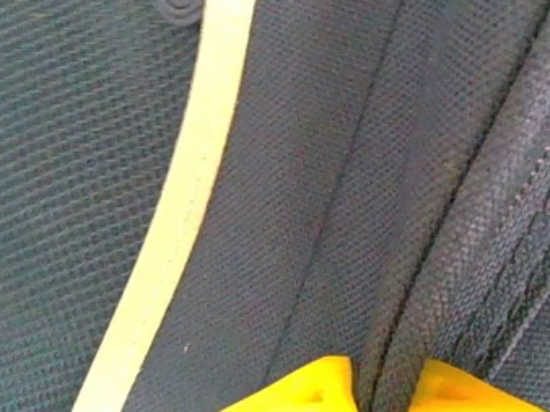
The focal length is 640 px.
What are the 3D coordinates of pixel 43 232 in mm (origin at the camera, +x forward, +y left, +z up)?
(138, 46, -5)

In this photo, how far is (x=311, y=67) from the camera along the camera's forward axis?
0.115m

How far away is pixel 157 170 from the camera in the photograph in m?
0.132

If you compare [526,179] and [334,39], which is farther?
[334,39]

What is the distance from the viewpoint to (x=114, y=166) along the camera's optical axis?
13.4 cm

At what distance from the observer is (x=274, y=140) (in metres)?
0.121

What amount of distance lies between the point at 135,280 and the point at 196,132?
0.033 m

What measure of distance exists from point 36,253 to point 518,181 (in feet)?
0.333

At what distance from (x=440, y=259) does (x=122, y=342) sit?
3.24 inches

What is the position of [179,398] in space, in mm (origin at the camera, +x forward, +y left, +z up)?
(135, 18, -38)

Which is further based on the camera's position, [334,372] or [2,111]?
[2,111]

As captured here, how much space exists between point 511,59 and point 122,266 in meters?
0.091

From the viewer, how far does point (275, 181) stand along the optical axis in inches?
4.79

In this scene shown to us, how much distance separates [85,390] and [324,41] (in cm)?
8.6

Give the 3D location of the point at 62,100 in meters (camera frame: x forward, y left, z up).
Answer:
(0.135, 0.042, 0.022)

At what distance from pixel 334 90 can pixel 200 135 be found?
2.9cm

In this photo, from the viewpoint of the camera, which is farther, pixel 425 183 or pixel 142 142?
pixel 142 142

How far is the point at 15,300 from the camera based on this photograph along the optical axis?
5.58 inches

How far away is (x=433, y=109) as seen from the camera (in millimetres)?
77

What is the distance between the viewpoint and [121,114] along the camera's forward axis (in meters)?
0.133

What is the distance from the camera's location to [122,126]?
0.133 metres
